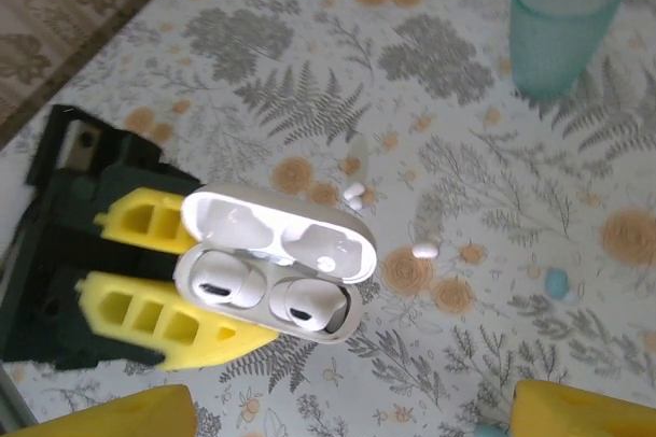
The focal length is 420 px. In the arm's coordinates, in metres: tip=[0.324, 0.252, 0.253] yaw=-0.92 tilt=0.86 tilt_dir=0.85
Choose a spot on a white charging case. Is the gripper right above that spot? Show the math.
White charging case: at (270, 272)
Spot straight below the gripper: (423, 414)
Gap right in the image ~ -0.028 m
Gap up in the image ~ 0.039 m
Image right, in the arm's axes = (cos(yaw), sin(yaw)) = (cos(-0.92), sin(-0.92)) = (0.606, -0.796)
Image up, in the arm's axes = (-sin(yaw), cos(yaw)) = (0.796, 0.606)
Move = gap right * image right + gap up * image up = -0.028 * (0.606, -0.796) + 0.039 * (0.796, 0.606) = (0.014, 0.046) m
Target = tip + move = (0.324, 0.252) + (0.014, 0.046) = (0.338, 0.298) m
Length of the move = sqrt(0.014**2 + 0.046**2) = 0.048 m
Lined up (within 0.02 m)? 0.048 >= 0.02, so no
